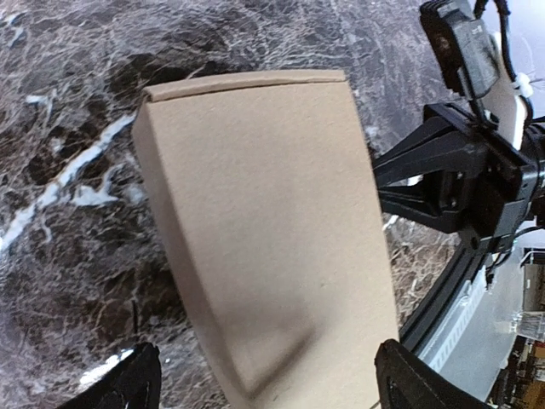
Gripper needs to face the cardboard at 256,166. What's the shift across and up/down, in centimeters?

left: 0.6, up: 5.9

How far in front of the tool tip does the cardboard at 256,166 sit along the tool axis, ignoring sideways offset, in centimeters?

3.2

